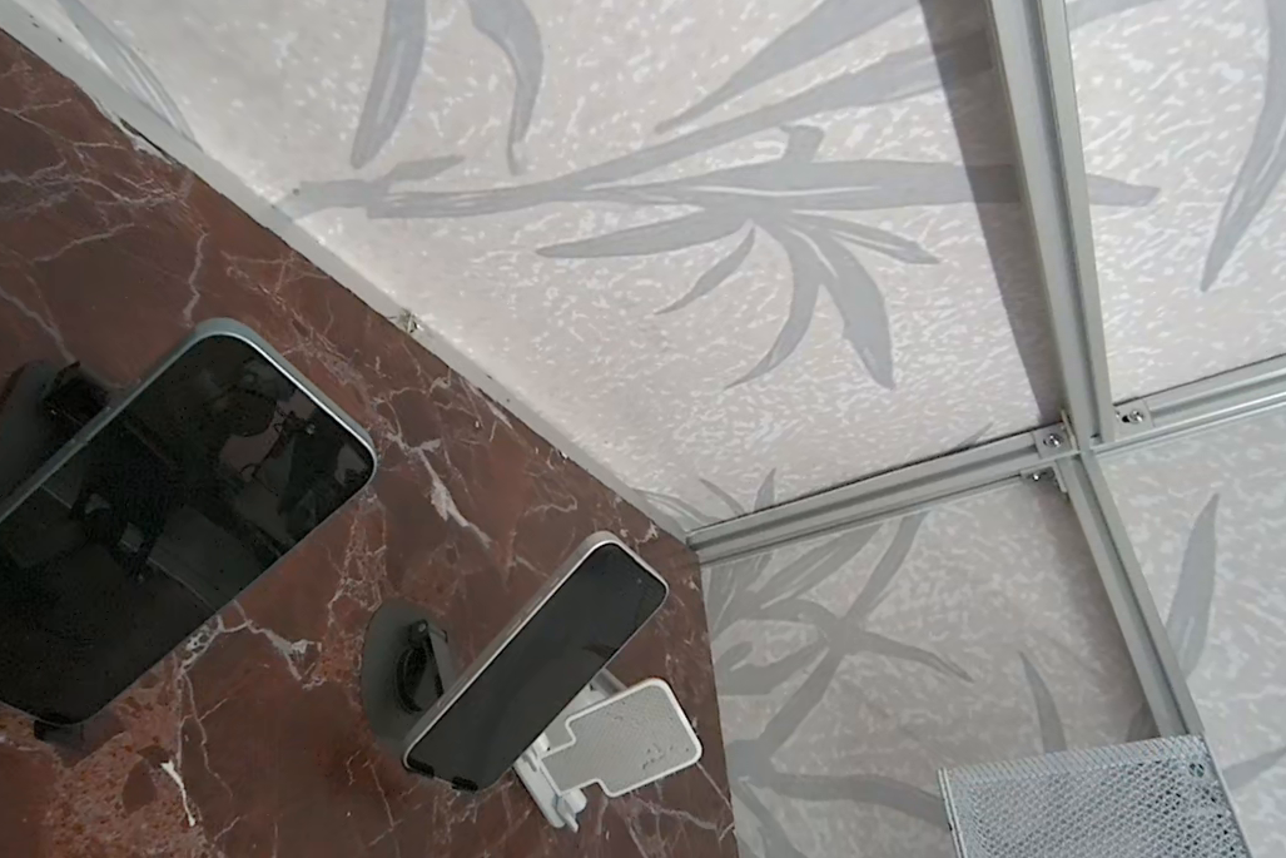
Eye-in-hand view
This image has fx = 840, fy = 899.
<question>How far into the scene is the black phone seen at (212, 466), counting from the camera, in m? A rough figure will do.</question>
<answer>0.25 m.</answer>
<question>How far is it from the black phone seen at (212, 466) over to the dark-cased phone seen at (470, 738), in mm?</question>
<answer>Around 226 mm.</answer>
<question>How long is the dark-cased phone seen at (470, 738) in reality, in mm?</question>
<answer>146 mm or so.</answer>
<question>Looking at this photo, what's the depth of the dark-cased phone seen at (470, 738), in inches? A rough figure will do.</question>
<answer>Depth: 17 in.</answer>
